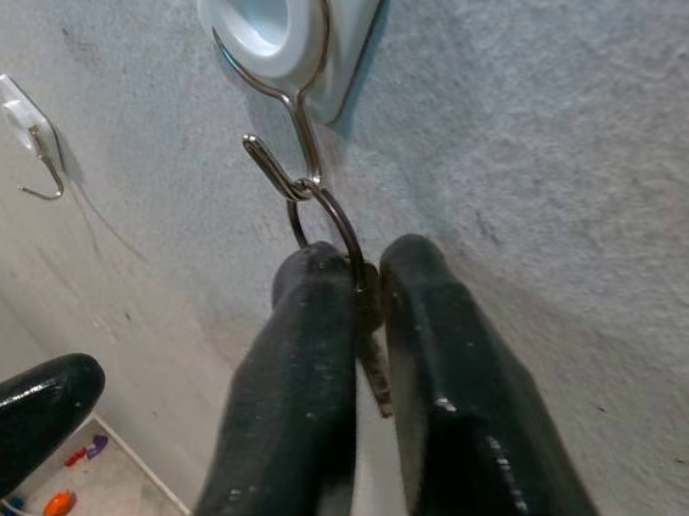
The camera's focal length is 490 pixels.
range to the surface at x=215, y=101 (cm):
13.7
range to the surface at x=22, y=389 (cm):
14.3
range to the surface at x=12, y=18 (cm):
19.7
range to the surface at x=563, y=1 (cm):
6.9
range to the surface at x=255, y=199 (cm):
15.4
range to the surface at x=3, y=470 (cm):
14.2
depth of the surface at x=486, y=54 (cm):
8.0
the surface at x=486, y=54–the surface at x=22, y=389 distance (cm):
15.2
